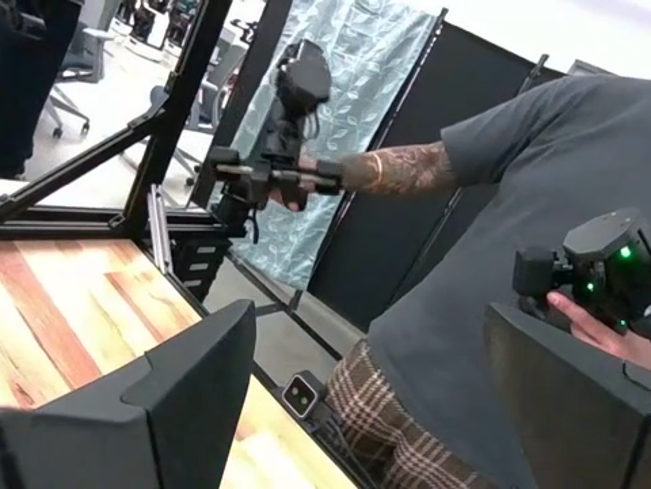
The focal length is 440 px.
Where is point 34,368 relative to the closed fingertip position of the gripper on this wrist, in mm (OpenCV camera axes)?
(-322, 112, 363)

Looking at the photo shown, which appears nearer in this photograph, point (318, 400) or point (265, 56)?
point (318, 400)

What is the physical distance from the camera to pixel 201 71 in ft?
2.25

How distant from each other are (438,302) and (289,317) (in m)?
2.02

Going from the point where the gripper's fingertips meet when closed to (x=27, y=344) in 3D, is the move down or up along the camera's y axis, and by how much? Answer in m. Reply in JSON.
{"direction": "down", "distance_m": 0.091}

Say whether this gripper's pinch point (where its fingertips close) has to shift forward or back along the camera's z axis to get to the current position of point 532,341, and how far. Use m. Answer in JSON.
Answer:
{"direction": "back", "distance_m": 0.024}

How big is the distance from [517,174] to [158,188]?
22.28 inches

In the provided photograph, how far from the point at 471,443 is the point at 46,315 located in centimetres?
55.9

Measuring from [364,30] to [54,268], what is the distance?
82.94 inches

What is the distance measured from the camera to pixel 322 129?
2.47 metres

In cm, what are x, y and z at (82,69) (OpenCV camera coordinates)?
(-184.3, -132.1, 337.8)

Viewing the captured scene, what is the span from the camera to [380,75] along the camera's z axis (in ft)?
7.48

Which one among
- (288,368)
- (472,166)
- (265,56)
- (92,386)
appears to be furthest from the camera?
(265,56)

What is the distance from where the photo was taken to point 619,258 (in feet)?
1.11

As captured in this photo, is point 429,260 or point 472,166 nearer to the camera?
point 472,166

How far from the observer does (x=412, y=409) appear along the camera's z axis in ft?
2.01

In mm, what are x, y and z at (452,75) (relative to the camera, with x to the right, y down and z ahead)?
(635, -842, 2176)

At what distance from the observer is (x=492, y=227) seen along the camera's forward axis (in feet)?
1.92

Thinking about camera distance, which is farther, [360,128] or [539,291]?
[360,128]

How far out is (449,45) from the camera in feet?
7.09

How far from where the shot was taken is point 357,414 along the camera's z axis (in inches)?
26.42

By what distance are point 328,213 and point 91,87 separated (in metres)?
2.40

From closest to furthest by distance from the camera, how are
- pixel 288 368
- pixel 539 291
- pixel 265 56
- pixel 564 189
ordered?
pixel 539 291 → pixel 564 189 → pixel 288 368 → pixel 265 56

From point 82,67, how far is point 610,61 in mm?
3778

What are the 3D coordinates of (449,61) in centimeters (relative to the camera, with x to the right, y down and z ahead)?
(62.0, -90.9, 217.2)

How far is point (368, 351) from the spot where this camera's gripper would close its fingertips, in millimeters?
610

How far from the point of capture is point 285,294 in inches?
109.73
